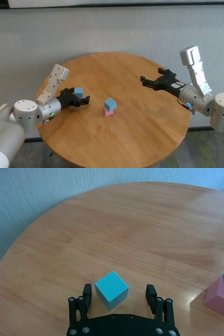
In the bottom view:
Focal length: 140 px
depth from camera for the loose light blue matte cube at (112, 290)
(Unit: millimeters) 158 millimetres
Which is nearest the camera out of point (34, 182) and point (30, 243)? Point (30, 243)
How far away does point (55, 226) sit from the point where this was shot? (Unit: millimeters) 283 millimetres
